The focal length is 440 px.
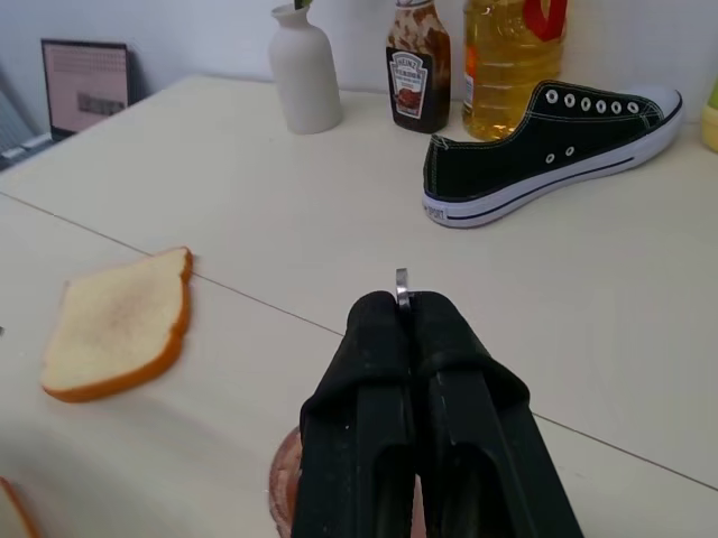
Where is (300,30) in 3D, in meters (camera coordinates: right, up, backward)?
(-0.062, 0.281, -0.515)

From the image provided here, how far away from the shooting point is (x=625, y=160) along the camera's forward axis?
41.4 cm

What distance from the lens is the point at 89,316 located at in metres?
0.36

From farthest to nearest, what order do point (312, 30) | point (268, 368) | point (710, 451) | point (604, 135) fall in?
1. point (312, 30)
2. point (604, 135)
3. point (268, 368)
4. point (710, 451)

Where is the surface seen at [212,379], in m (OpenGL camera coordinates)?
(-0.099, -0.078, -0.311)

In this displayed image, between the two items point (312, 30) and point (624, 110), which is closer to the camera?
point (624, 110)

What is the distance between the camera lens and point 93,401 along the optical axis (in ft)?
1.02

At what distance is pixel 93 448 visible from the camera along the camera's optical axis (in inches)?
11.13

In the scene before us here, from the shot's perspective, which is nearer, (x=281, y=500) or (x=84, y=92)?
(x=281, y=500)

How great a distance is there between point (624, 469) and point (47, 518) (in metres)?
0.32

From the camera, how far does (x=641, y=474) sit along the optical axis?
228 mm

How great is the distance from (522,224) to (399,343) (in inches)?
13.92

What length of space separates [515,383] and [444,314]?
0.02 meters

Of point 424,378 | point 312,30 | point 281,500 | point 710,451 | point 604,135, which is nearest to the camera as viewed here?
point 424,378

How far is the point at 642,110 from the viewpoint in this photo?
0.41 meters

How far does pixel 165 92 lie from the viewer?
806mm

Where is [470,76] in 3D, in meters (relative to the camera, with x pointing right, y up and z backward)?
(0.125, 0.206, -0.469)

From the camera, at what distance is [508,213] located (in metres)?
0.40

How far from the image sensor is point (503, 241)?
38.0 centimetres

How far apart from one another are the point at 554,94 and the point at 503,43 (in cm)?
10.0

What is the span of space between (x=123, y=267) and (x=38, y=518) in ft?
0.69

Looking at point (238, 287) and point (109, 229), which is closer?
point (238, 287)

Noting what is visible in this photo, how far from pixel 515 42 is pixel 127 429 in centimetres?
47.4
